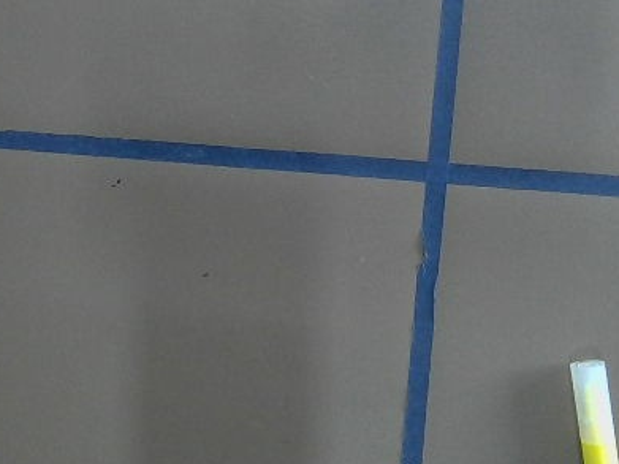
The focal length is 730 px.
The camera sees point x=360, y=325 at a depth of 0.360 m.
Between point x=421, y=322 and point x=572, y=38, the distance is 0.153 m.
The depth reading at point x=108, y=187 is 0.369 m.
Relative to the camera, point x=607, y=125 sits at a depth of 0.344 m.
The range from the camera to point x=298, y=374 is 0.365 m.
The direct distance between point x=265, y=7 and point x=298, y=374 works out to 0.182 m.
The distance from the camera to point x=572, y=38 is 0.343 m.
